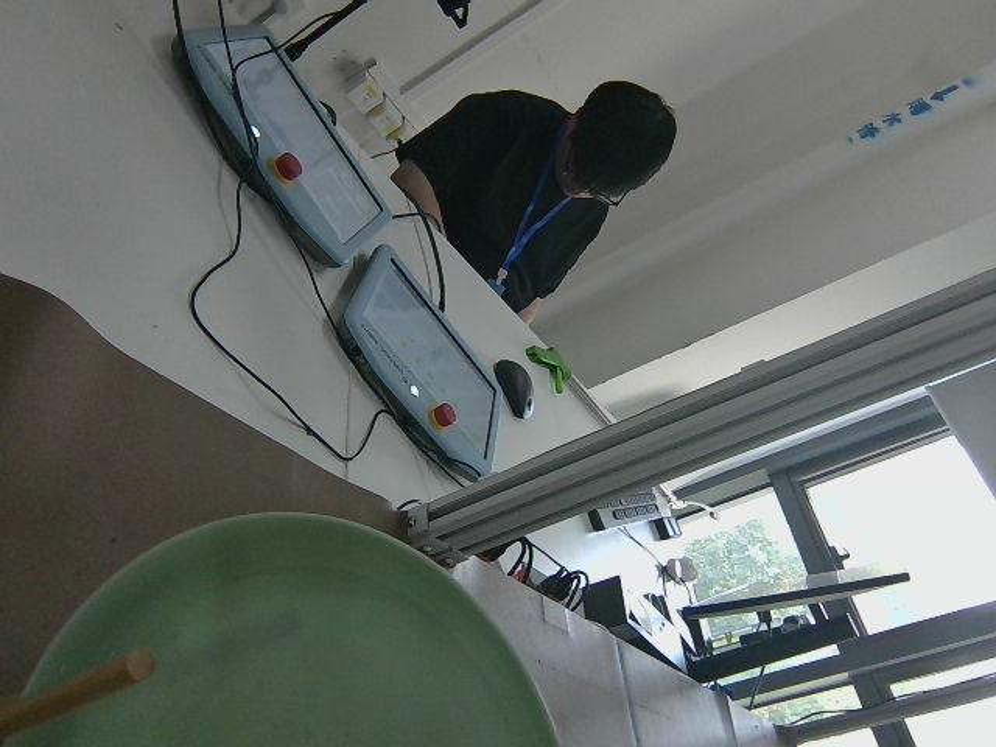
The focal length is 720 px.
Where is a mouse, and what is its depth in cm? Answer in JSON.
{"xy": [514, 388], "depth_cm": 120.9}
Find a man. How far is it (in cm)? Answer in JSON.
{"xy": [537, 173], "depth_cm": 149.9}
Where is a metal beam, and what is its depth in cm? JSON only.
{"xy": [699, 450], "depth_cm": 53.2}
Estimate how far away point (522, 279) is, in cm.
163.8
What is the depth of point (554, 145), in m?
1.478
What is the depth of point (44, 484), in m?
0.366
